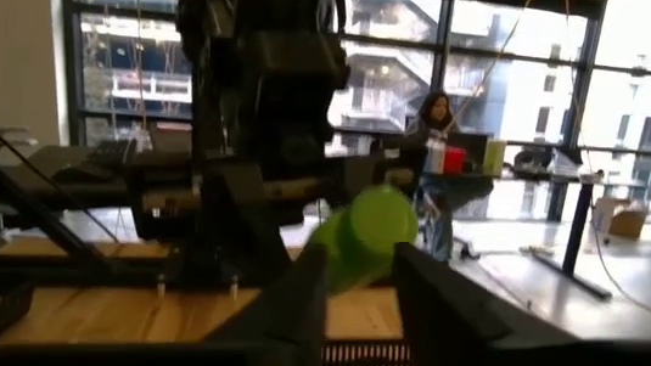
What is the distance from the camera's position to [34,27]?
2.91 metres

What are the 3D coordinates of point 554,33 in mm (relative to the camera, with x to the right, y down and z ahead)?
(2146, -1404, 3660)

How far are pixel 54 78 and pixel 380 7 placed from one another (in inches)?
105.84

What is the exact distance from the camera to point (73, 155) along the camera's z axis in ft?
3.54

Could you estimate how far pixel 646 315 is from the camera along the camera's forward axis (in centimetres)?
237.7

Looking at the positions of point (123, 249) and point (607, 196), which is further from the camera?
point (607, 196)

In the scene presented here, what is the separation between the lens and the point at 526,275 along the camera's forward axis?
2881 millimetres

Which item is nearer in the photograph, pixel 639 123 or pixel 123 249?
pixel 123 249

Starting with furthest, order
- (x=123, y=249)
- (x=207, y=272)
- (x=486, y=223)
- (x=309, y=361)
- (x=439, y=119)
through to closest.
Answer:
(x=486, y=223) > (x=439, y=119) > (x=123, y=249) > (x=207, y=272) > (x=309, y=361)

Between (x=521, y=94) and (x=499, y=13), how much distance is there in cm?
77.3

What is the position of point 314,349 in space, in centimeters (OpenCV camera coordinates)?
(-0.2, 3.2, 7.5)

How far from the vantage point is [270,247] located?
193 millimetres

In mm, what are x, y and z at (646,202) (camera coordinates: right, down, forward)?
(3531, 215, 4245)

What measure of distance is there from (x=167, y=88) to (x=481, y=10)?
2.87 meters

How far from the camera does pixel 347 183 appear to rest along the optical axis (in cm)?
23.1

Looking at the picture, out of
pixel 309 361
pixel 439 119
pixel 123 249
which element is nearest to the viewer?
pixel 309 361

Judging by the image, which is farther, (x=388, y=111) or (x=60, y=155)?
(x=388, y=111)

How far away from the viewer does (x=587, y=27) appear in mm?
3675

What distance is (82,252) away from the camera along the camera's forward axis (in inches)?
22.73

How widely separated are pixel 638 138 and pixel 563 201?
3.542 ft

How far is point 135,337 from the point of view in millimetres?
477

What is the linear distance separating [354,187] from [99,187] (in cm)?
82.8

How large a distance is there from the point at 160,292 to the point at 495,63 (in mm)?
3811
